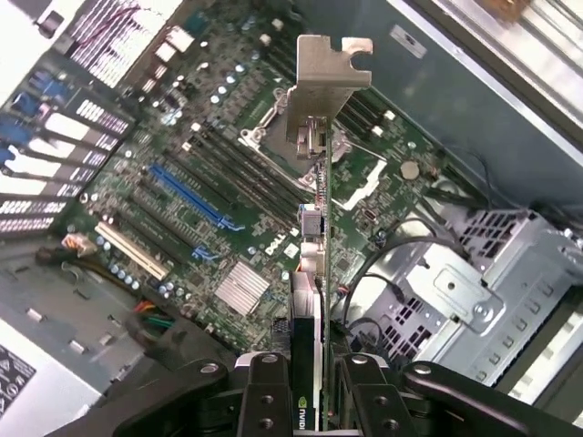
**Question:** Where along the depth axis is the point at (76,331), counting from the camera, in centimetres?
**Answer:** About 27.5 cm.

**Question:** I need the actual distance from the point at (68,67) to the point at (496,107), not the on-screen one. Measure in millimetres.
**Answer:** Best guess: 316 mm.

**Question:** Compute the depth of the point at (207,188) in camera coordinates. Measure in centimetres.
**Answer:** Its depth is about 37.4 cm.

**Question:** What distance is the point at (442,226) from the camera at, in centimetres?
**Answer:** Somewhere near 40.3 cm.

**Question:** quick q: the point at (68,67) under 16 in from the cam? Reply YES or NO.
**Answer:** YES

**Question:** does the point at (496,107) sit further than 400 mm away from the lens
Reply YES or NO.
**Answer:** NO

